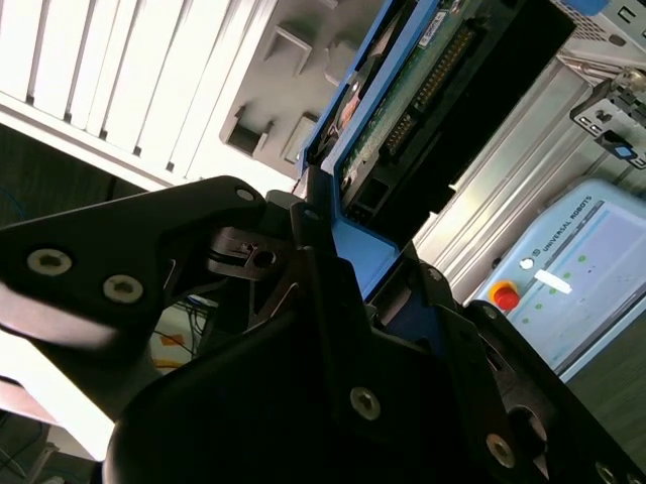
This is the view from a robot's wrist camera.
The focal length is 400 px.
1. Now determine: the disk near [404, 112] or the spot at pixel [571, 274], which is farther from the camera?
the spot at pixel [571, 274]
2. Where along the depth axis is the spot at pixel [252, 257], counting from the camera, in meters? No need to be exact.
0.11 meters
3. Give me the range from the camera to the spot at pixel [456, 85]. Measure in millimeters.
113 millimeters
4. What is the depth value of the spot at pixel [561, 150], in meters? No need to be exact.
0.46 meters
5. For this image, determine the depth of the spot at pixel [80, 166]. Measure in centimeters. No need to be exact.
134 centimeters
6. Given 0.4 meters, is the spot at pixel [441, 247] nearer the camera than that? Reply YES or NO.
NO
